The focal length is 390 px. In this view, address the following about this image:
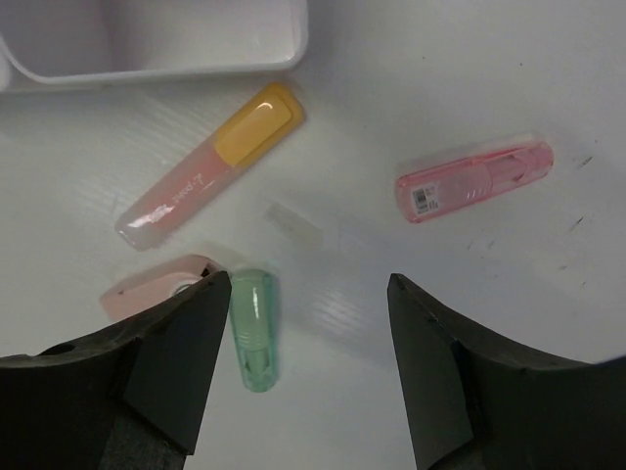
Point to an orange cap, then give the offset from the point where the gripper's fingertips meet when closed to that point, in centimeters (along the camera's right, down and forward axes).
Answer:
(259,125), offset (-2.4, -7.0, 3.6)

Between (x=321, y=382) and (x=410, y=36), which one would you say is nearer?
(x=410, y=36)

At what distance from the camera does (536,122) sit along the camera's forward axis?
206mm

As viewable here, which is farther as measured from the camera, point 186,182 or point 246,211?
point 246,211

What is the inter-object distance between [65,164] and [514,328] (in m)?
0.287

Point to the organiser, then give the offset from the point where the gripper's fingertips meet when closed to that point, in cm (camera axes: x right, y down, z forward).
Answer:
[156, 49], offset (-7.4, -10.7, 3.5)

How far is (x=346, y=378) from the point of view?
0.855ft

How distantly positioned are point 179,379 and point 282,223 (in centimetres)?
12.9

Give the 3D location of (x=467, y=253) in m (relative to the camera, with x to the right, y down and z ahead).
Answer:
(0.088, 0.013, 0.232)

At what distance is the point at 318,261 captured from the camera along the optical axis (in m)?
0.229

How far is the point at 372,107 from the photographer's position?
0.200m

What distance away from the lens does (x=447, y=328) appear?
3.49 inches

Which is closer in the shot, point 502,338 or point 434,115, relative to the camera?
point 502,338

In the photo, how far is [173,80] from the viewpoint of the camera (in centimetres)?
19.1

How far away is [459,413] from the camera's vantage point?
7.0 centimetres

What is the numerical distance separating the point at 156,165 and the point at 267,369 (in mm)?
140

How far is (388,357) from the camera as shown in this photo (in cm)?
25.6

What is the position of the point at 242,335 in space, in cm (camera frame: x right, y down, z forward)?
(-4.8, 6.2, 23.0)

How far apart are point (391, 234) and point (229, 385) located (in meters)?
0.149
